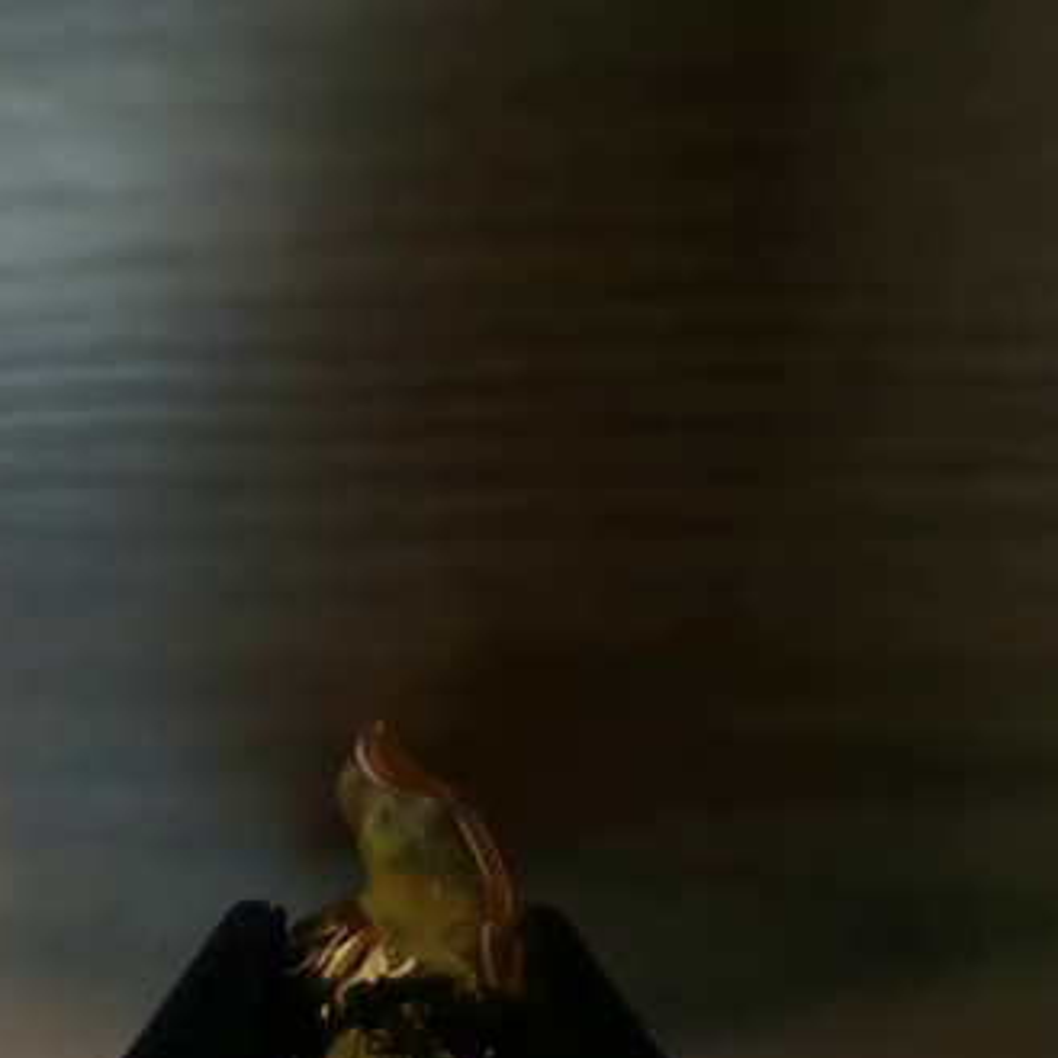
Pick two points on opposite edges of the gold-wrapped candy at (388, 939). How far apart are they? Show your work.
Physical span: about 1.7 cm
Endpoints: (290, 937), (515, 942)
Span in the image = sqrt((515 - 290)^2 + (942 - 937)^2) = 225 px
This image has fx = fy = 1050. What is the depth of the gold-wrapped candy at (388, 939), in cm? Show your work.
Depth = focal length * physical span / span in the image = 1050 * 1.7 / 225 = 7.9 cm
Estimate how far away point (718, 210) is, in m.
0.086
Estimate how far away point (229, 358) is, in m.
0.089
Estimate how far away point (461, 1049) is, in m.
0.078
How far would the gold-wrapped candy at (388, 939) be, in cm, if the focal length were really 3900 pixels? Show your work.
Depth = focal length * physical span / span in the image = 3900 * 1.7 / 225 = 29.5 cm
